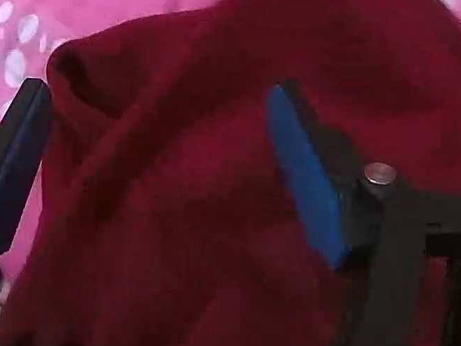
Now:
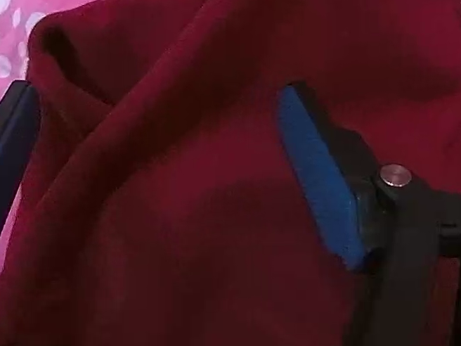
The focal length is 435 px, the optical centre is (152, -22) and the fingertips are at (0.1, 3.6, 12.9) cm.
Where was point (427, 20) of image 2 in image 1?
[407, 39]
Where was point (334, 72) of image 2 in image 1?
[324, 88]
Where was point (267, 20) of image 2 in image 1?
[257, 42]
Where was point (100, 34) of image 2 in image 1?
[108, 57]
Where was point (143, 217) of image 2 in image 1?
[145, 219]
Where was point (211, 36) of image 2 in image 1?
[206, 58]
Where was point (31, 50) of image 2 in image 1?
[49, 71]
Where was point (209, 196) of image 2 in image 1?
[207, 196]
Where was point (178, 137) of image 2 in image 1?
[180, 145]
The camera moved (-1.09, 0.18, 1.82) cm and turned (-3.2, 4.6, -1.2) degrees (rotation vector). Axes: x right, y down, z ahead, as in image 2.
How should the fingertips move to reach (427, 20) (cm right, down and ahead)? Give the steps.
In image 1: (407, 39)
Lens distortion: too large to triangulate
Estimated depth ≈ 11.1 cm
Right of the camera ≈ 8.2 cm
Down from the camera ≈ 1.3 cm
Offset = (right, down, depth) - fingertips = (8.2, 1.3, 11.1) - (0.1, 3.6, 12.9) = (8.1, -2.3, -1.8) cm
Between the fingers? no
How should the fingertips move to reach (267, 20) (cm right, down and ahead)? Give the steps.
In image 1: (257, 42)
Lens distortion: small
With the camera's turn undone = (257, 42) rotated by (3.2, -4.6, 1.2) degrees = (219, 18)
Disparity in x = 219 - 267 = -48 px
Pixels from centre = 219 - 152 = 67 px
Depth = (focal length · move right - pixels from centre · move ahead) / disparity = (435 · (-1.09) - 67 · 1.82) / (-48) = (-474.15 - 121.94) / (-48) = -596.09 / (-48) = 12.4 cm
Right of the camera = (x - centre x) · depth / focal length = (267 - 152) · 12.4 / 435 = 3.3 cm
Down from the camera = (y - centre y) · depth / focal length = (20 - (-22)) · 12.4 / 435 = 1.2 cm
Offset = (right, down, depth) - fingertips = (3.3, 1.2, 12.4) - (0.1, 3.6, 12.9) = (3.2, -2.4, -0.5) cm
Between the fingers? no
